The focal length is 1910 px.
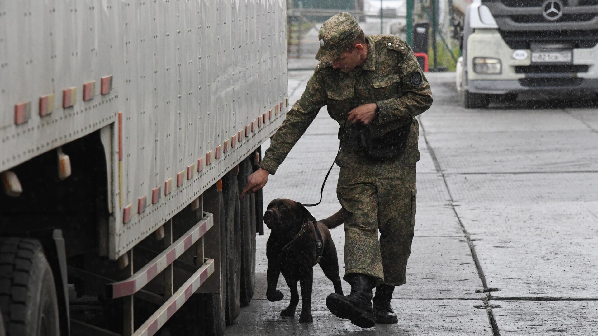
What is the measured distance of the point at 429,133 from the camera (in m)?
31.5

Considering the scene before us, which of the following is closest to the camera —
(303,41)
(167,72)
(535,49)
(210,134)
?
(167,72)

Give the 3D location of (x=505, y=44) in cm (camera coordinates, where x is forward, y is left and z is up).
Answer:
(3584, -388, 232)

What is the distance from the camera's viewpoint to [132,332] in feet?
25.4

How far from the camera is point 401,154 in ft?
37.9

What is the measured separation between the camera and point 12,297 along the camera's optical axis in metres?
5.46

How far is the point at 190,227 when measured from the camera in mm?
9844

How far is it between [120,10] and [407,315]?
6202 millimetres

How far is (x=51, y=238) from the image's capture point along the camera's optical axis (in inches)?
243

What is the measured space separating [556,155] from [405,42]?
49.2 feet

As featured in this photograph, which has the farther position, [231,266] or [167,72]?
[231,266]

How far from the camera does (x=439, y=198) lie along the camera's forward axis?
20.9 meters

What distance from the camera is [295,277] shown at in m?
12.2

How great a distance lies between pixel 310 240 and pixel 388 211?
0.61 meters

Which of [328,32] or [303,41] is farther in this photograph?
[303,41]

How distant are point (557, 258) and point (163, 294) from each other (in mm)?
6439

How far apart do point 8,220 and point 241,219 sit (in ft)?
18.2

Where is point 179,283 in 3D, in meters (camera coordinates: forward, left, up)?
(9.91, 0.62, -0.60)

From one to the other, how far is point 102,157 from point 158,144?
137 centimetres

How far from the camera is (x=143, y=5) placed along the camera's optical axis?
727 centimetres

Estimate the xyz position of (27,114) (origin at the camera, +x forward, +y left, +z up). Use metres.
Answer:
(5.01, 0.71, 0.14)

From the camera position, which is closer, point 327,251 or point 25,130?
point 25,130

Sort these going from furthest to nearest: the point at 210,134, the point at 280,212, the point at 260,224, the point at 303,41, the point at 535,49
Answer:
the point at 303,41 → the point at 535,49 → the point at 260,224 → the point at 280,212 → the point at 210,134
